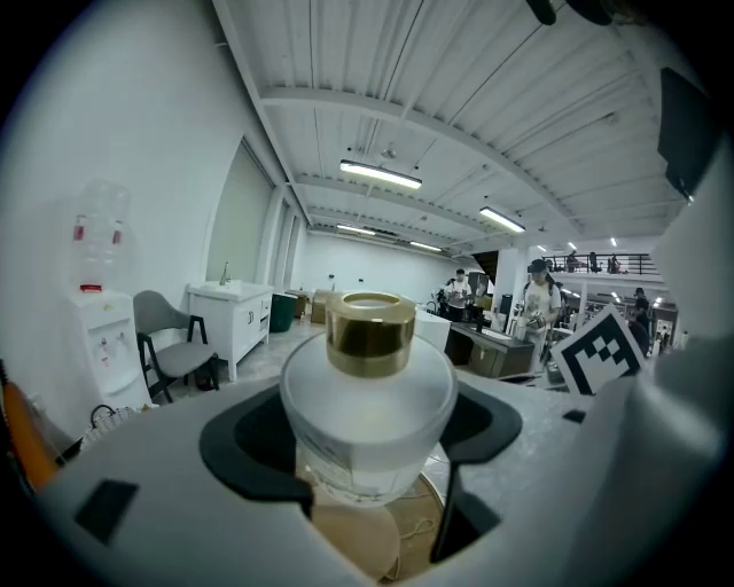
how far away is point column 411, row 219 from the camera in this shot
(in feet)
roughly 14.7 feet
Give the depth of point column 391, row 257 relative to the camera. (in feet)
roughly 18.0 feet
How far apart, point to point, are point column 391, row 257 and point column 279, row 352, in feet?
roughly 14.4 feet
Which one is less deep in the scene, point column 279, row 352 or point column 242, row 294?
point column 242, row 294
What distance separates point column 345, row 195 from the camera, in feet?
roughly 12.0 feet
What distance is point column 520, row 272 from the camera at, in feet?
roughly 12.2 feet
How far apart, point to point, are point column 411, row 219 and point column 520, row 272, in feet?
roughly 10.8 feet
